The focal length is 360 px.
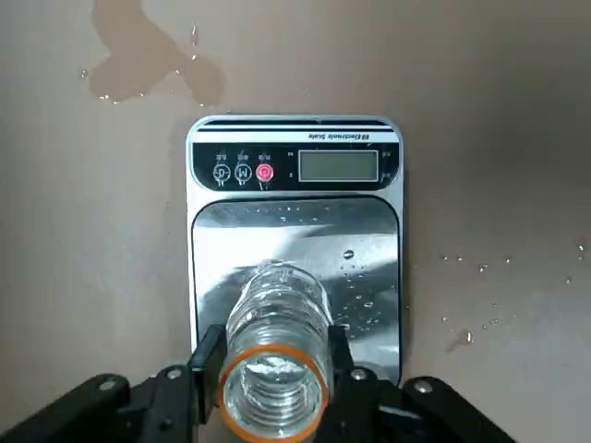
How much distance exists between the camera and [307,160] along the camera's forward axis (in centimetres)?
24.3

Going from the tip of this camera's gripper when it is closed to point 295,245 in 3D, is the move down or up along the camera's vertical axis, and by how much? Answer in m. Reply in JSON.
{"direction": "up", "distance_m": 0.039}

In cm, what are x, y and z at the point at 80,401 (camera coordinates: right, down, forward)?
(-5.8, 4.7, 9.5)

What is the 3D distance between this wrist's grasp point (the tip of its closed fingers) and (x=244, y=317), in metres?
0.019

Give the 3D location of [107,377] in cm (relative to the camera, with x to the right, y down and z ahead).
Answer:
(-5.6, 4.5, 10.5)

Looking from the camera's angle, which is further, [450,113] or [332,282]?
[450,113]

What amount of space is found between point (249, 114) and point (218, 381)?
190 mm

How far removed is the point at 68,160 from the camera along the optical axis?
0.259m

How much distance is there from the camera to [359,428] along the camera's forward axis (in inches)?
3.04

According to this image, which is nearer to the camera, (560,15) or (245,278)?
(245,278)

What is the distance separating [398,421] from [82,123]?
0.276m

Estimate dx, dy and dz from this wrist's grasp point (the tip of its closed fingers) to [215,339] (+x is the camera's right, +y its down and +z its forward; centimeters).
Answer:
(-2.3, -0.8, -2.1)

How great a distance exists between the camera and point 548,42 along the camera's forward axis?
0.869 feet

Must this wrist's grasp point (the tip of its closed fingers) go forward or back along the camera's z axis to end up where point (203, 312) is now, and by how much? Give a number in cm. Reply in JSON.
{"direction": "forward", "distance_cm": 7.7}

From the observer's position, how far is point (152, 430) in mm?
77

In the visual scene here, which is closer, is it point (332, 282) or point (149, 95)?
point (332, 282)

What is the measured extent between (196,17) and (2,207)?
0.650ft

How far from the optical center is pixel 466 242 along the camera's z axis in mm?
272

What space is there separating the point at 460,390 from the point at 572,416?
0.306 feet

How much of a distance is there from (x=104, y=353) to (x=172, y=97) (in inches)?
7.81

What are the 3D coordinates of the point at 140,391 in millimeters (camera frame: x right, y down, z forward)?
(-46, 49, 105)

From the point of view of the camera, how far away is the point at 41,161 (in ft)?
0.849

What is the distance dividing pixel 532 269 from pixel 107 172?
330 millimetres

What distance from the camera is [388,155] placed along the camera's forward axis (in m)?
0.245

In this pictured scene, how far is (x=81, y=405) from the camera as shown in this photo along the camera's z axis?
0.093 metres
